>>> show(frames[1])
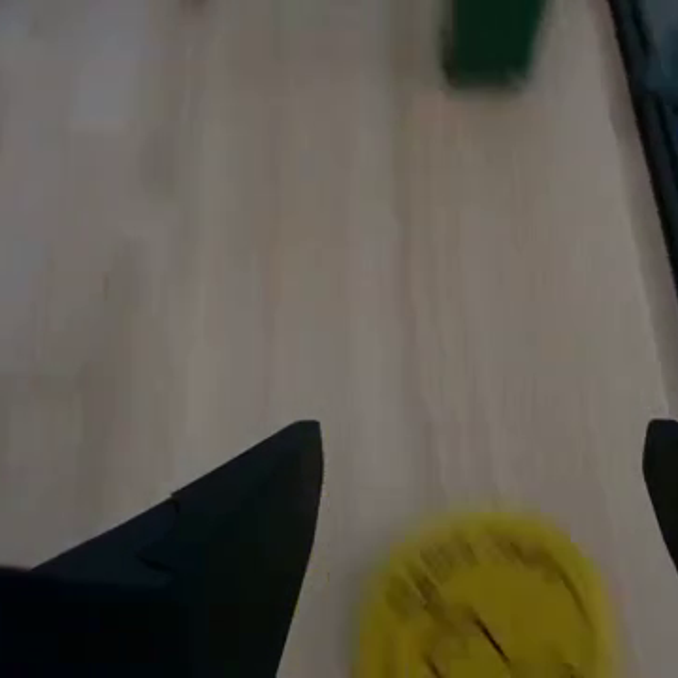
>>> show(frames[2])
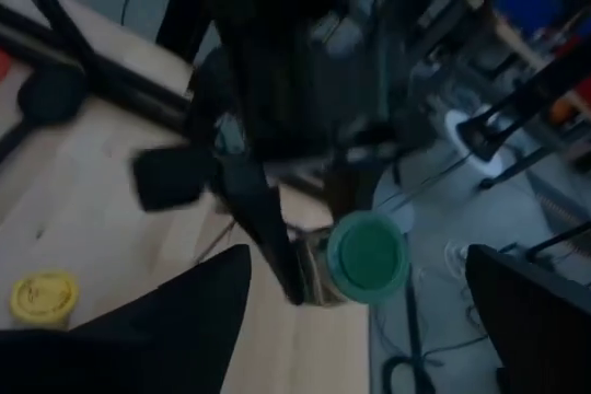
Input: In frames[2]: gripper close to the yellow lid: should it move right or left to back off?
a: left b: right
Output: b
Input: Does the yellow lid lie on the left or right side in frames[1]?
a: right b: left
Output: a
